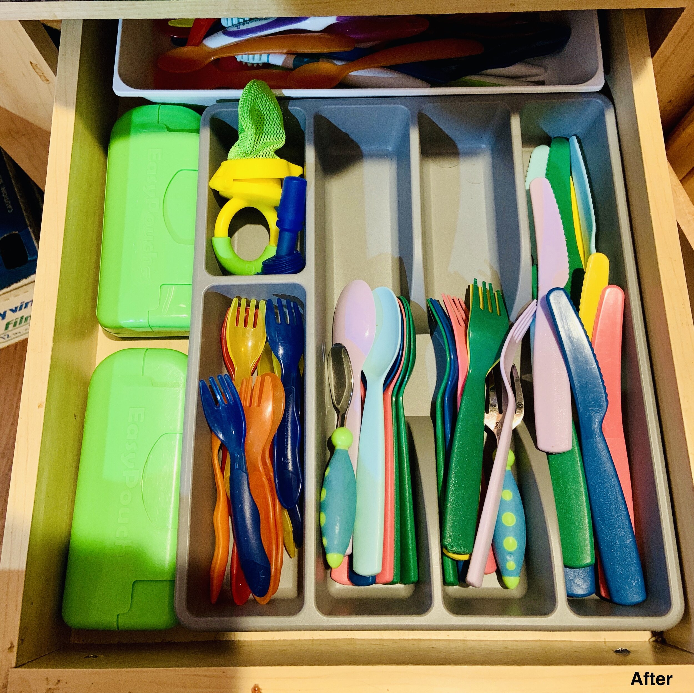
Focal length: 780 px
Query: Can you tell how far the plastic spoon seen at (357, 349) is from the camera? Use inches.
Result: 16.9 inches
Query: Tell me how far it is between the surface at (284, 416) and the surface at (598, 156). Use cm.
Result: 23.4 centimeters
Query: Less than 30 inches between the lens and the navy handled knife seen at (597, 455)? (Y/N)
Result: Y
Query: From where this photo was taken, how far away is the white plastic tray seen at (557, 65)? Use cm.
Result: 46.0 centimeters
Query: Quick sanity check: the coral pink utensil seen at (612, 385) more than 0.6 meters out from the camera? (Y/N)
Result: N
